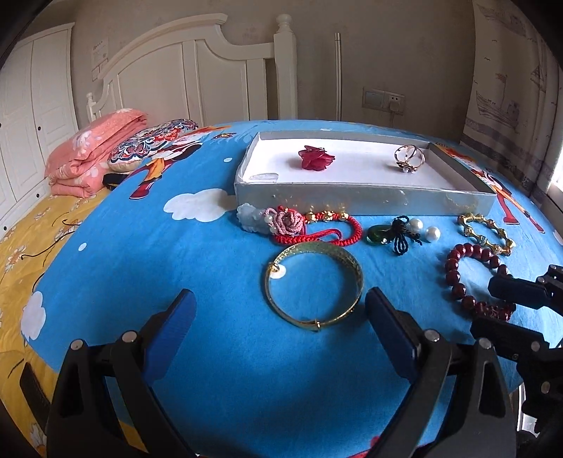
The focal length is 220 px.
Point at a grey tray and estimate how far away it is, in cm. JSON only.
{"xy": [352, 196], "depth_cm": 16.8}
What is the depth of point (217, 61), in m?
0.69
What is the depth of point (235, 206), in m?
0.20
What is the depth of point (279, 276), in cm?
13.7
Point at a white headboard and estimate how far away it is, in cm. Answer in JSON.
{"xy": [197, 70], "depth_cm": 73.0}
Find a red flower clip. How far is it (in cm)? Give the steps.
Location: (315, 159)
Edge pixels: (300, 156), (333, 161)
Size in pixels = √((333 − 300)² + (161 − 156)²) = 33 px
Real size ≈ 3.9 cm
Depth = focal length × real size / size in pixels = 220 × 3.9 / 33 = 26.0 cm
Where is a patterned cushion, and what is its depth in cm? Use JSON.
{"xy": [151, 144], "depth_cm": 56.1}
